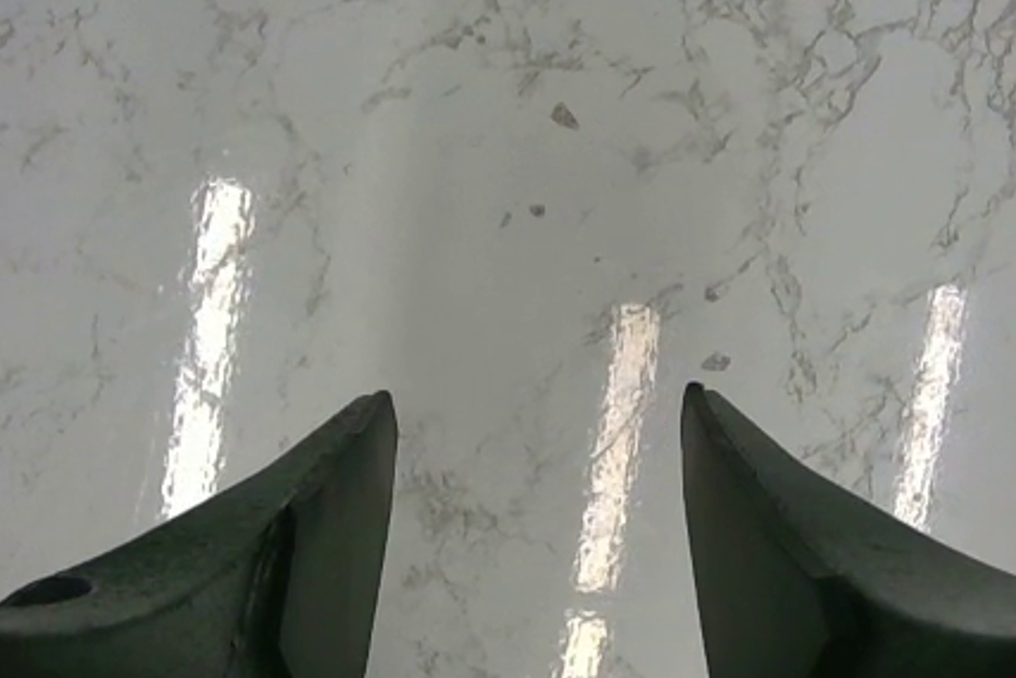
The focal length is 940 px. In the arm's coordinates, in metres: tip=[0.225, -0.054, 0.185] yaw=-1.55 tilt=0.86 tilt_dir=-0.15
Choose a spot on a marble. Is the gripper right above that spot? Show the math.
Marble: pixel (522, 79)
Going straight down, the gripper lands at: (443, 334)
Error right in the picture: about 0.028 m
Error up in the picture: about 0.086 m
Picture right, in the arm's axes = (cos(yaw), sin(yaw)) = (cos(-1.55), sin(-1.55)) = (0.021, -1.000)
Picture up, in the arm's axes = (-sin(yaw), cos(yaw)) = (1.000, 0.021)
Move = error right * picture right + error up * picture up = 0.028 * (0.021, -1.000) + 0.086 * (1.000, 0.021) = (0.087, -0.026) m
New position = tip + move = (0.225, -0.054) + (0.087, -0.026) = (0.312, -0.080) m
Length of the move = sqrt(0.087^2 + (-0.026)^2) = 0.091 m
Lined up (within 0.02 m)? 0.091 >= 0.02, so no
